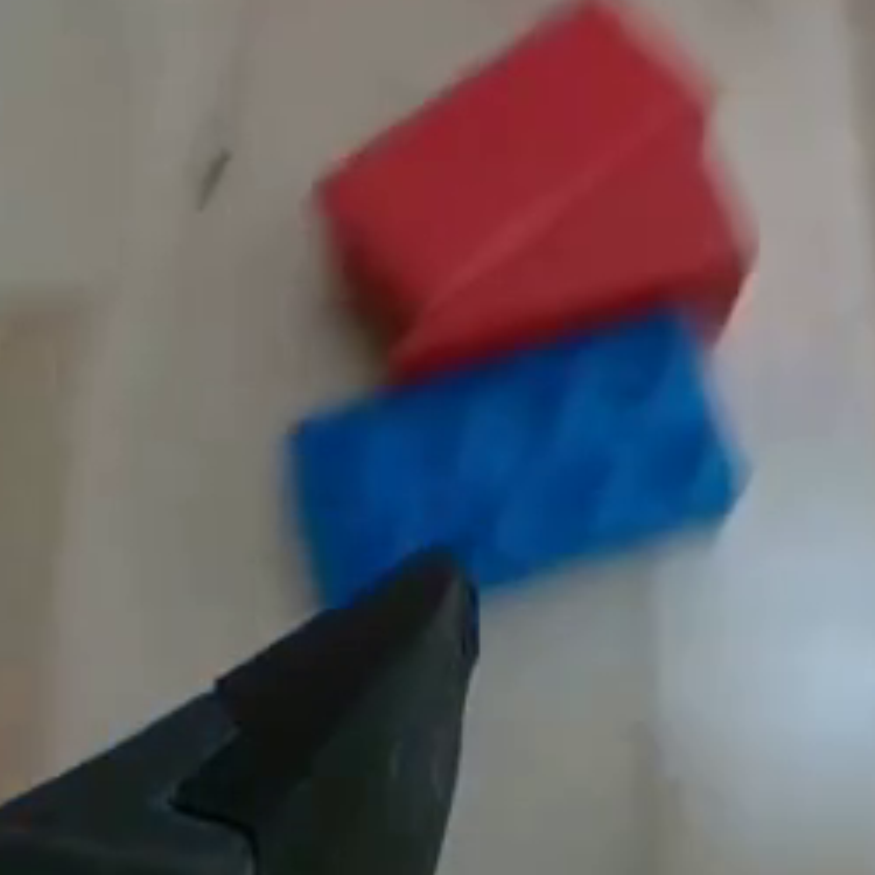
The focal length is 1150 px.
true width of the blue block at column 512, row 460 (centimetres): 3.4
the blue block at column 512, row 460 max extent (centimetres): 6.5
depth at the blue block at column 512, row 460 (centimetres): 17.0
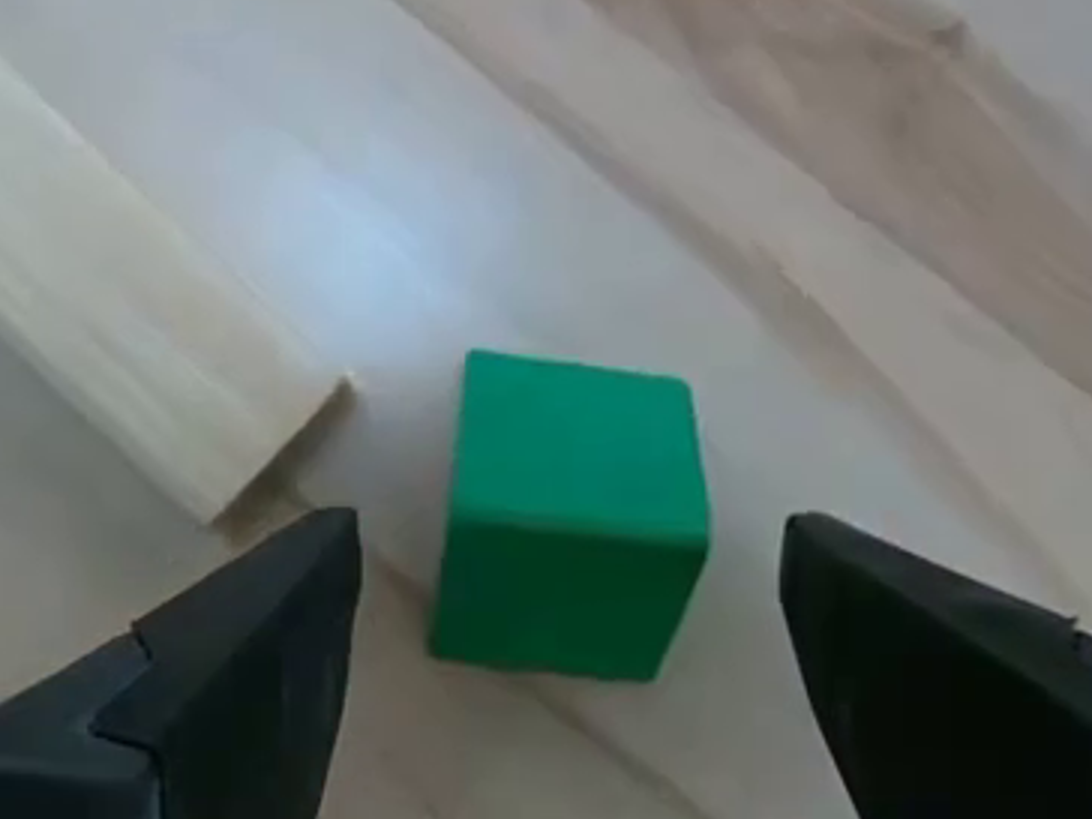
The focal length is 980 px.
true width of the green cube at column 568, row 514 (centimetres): 3.0
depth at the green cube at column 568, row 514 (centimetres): 11.0
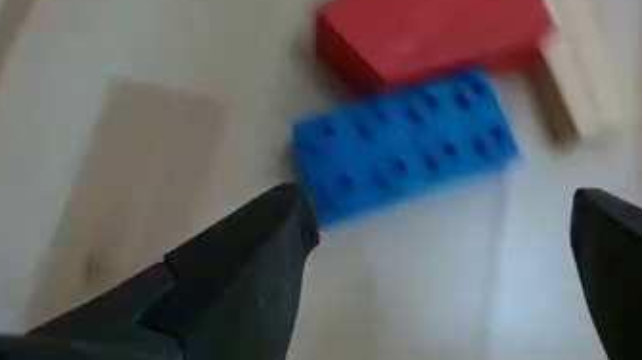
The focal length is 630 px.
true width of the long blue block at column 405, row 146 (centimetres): 3.2
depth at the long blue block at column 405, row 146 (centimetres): 18.5
